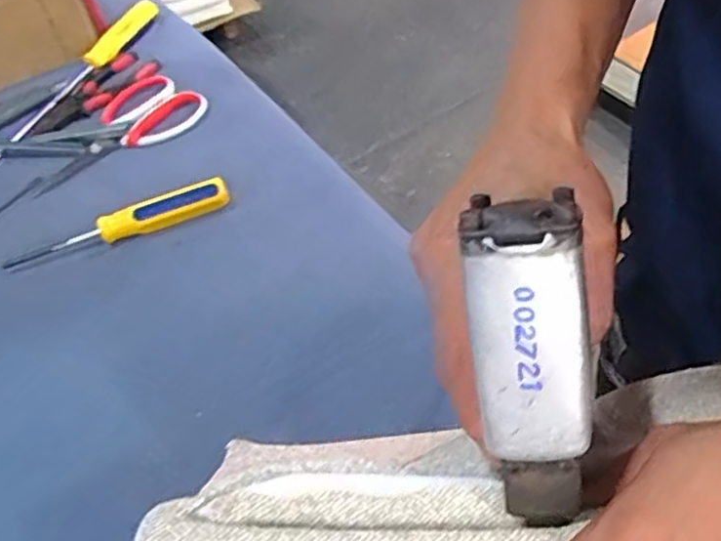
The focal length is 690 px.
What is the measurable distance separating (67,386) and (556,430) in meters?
0.448

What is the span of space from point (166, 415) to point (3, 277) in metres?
0.216

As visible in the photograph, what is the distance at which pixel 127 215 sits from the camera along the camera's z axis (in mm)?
660

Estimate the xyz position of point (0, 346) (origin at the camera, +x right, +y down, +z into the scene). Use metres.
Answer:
(-0.283, 0.061, 0.610)

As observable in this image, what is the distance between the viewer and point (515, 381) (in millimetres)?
234

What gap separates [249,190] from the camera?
686 millimetres

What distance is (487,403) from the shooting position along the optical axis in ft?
0.791

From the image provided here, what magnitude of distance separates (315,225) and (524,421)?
434mm

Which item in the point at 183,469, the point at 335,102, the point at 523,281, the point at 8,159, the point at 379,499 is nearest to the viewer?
the point at 523,281

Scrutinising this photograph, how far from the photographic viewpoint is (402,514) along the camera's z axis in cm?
28.3

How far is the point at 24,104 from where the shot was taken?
820 mm

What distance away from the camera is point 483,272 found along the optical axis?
8.91 inches

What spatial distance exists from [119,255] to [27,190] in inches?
5.84

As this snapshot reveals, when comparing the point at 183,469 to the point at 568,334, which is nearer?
the point at 568,334

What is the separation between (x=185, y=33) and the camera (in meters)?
0.881

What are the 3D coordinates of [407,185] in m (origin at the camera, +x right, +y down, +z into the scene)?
(0.129, -0.214, 1.734)

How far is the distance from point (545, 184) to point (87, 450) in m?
0.421

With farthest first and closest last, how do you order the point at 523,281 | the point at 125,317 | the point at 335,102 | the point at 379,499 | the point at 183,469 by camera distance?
1. the point at 335,102
2. the point at 125,317
3. the point at 183,469
4. the point at 379,499
5. the point at 523,281

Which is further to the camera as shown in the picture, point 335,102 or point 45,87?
point 335,102

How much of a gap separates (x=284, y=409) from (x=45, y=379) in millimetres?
190

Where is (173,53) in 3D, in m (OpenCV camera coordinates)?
(-0.214, -0.258, 0.860)

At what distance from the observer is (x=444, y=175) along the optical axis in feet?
5.716

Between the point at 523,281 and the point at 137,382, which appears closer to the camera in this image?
the point at 523,281
